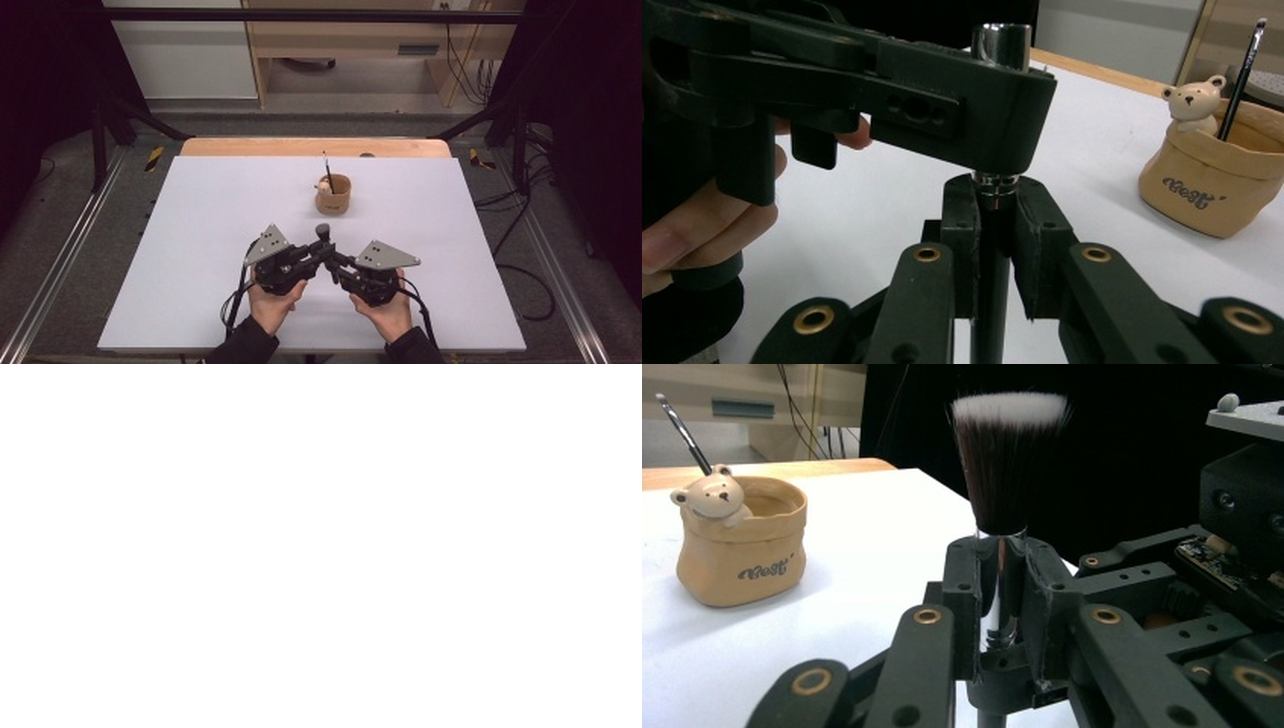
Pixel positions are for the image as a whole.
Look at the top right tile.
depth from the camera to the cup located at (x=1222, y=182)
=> Around 21.5 centimeters.
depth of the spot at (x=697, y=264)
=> Around 12.2 centimeters.
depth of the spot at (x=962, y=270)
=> Around 7.7 centimeters.
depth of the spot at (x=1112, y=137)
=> Around 35.5 centimeters.
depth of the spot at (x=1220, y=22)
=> Around 114.7 centimeters.
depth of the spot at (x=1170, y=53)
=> Around 128.6 centimeters.
